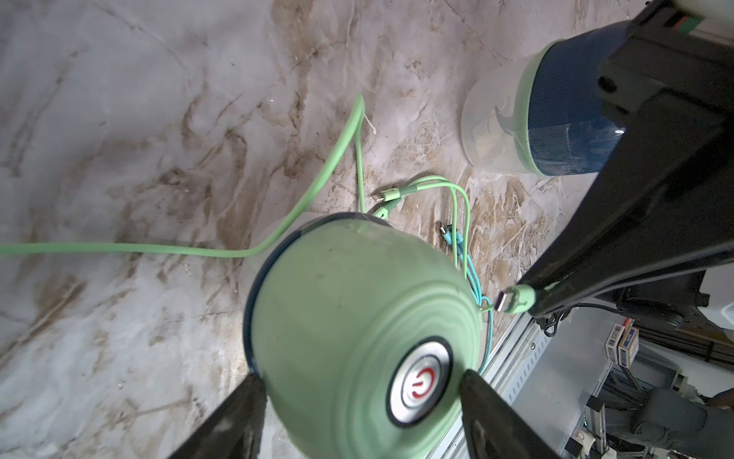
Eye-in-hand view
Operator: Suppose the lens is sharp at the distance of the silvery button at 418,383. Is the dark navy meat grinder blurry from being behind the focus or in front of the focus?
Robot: behind the focus
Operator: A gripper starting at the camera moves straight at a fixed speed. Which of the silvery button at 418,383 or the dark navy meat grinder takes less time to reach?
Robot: the silvery button
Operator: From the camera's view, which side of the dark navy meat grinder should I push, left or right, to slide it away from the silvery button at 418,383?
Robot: left
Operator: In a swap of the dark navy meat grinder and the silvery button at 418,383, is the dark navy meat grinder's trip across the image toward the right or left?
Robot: left
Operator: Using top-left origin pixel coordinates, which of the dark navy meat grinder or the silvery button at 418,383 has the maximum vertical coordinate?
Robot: the silvery button
